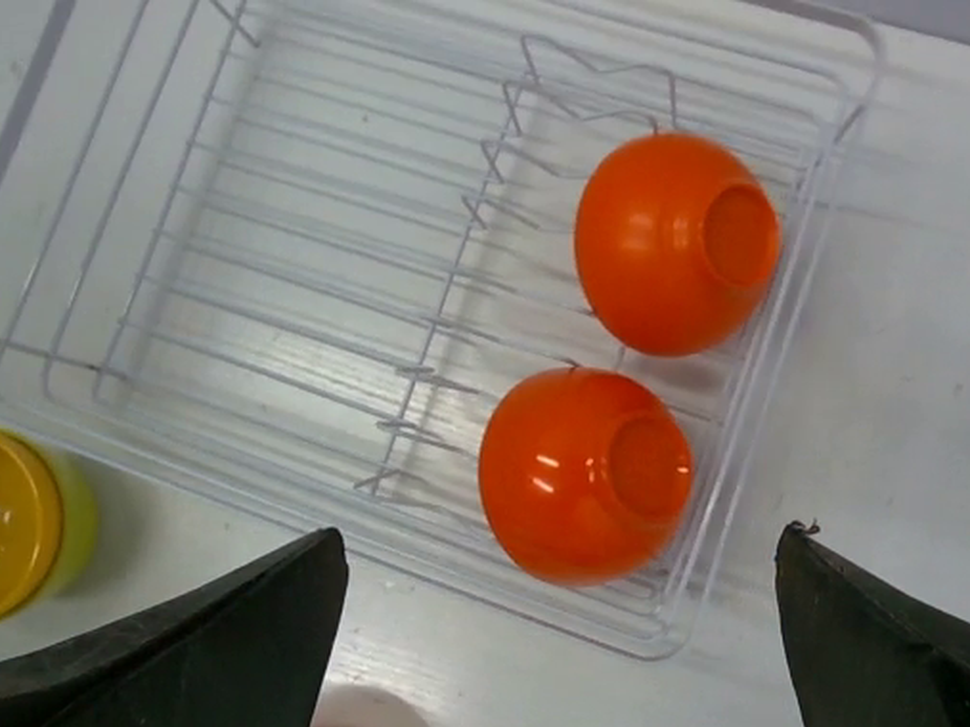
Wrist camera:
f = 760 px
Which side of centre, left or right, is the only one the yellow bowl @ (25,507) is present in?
left
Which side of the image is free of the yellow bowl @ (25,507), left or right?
right
